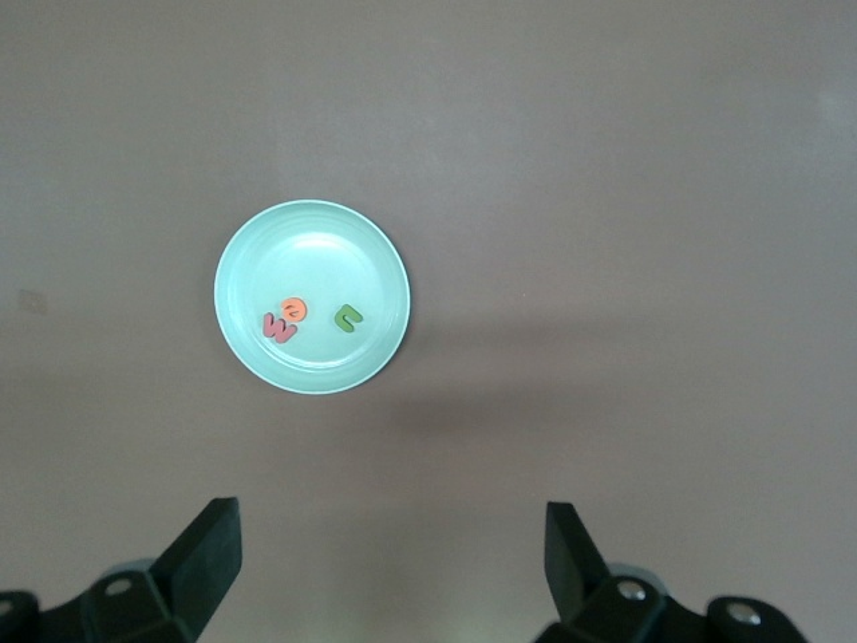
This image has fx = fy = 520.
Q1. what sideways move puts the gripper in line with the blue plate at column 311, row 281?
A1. Left: 0.111 m.

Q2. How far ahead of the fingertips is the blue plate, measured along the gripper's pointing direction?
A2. 0.389 m.

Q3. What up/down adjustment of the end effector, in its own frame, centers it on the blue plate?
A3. Up: 0.059 m.

